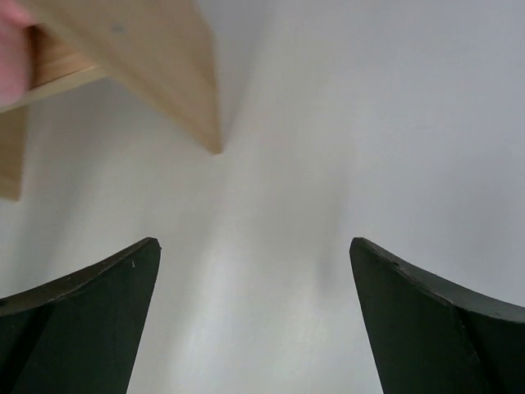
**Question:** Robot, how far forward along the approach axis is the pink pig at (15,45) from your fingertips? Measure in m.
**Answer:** Around 0.167 m to go.

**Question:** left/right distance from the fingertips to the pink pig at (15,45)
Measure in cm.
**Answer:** 18.5 cm left, more or less.

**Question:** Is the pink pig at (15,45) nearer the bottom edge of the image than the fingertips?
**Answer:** No.

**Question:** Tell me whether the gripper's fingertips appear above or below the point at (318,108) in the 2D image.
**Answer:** The gripper's fingertips appear below the point at (318,108) in the 2D image.

